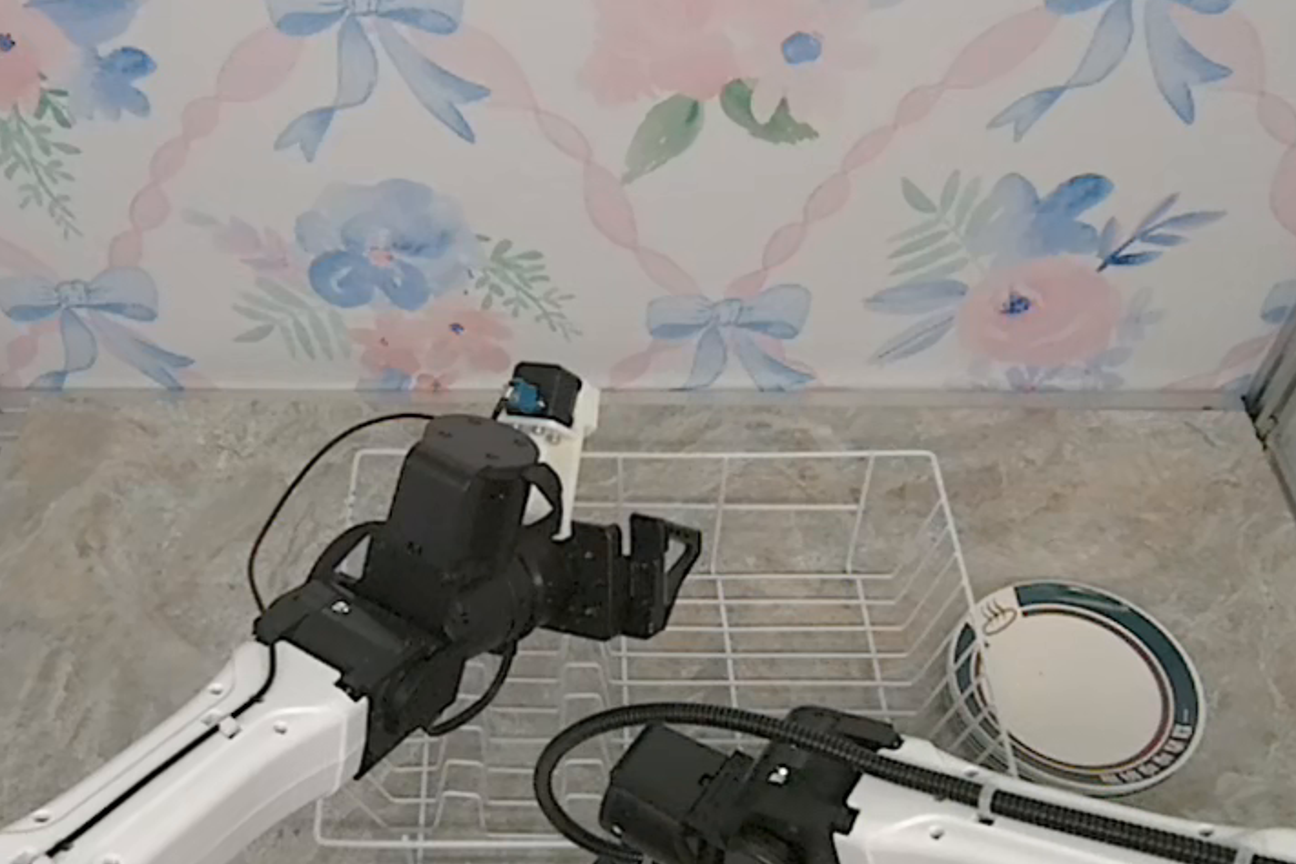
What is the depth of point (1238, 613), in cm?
108.6
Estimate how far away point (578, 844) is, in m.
0.756
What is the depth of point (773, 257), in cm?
115.7
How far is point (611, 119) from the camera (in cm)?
105.4
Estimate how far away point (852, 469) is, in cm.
118.7
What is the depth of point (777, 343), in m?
1.231
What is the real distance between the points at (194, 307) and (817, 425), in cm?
56.0
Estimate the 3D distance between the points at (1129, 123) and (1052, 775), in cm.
50.7
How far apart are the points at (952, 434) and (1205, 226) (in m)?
0.261
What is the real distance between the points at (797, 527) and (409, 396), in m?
0.375
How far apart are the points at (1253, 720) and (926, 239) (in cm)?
45.7
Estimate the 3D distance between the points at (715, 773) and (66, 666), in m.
0.591
